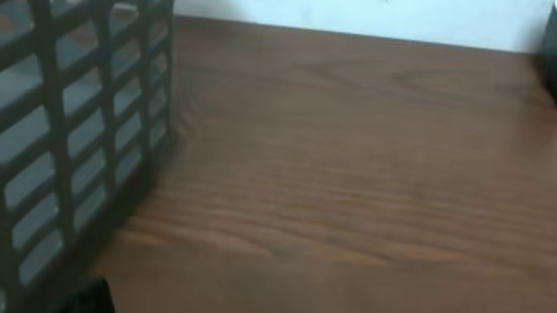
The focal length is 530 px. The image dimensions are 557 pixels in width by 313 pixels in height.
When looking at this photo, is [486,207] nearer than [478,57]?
Yes

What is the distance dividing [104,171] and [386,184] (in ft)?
0.621

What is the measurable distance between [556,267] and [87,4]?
11.89 inches

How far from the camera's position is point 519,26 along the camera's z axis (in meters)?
0.563

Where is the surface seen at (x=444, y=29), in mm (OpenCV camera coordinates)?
(193, -147, 581)

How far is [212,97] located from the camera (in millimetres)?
474

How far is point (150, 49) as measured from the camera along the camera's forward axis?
0.935ft

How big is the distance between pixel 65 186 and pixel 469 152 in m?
0.296

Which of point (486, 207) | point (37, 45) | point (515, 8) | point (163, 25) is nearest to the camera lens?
point (37, 45)

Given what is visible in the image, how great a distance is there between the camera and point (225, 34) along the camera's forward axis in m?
0.585

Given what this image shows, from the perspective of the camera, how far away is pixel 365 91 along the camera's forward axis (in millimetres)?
491

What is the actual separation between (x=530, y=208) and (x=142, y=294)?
0.262m

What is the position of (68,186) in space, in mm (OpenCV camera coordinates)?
(-99, 14, 272)

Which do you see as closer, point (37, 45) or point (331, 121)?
point (37, 45)

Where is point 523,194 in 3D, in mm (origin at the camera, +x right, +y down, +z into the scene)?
(184, 29, 373)

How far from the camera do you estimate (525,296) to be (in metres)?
0.300

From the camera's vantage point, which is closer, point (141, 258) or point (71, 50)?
point (71, 50)

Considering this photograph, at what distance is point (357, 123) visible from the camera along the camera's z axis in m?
0.446

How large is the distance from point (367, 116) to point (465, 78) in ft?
0.459

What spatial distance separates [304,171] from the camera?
0.392 meters

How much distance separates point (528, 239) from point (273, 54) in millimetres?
319

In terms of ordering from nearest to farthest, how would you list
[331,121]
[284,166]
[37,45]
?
[37,45]
[284,166]
[331,121]

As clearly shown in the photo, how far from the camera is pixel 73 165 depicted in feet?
0.878
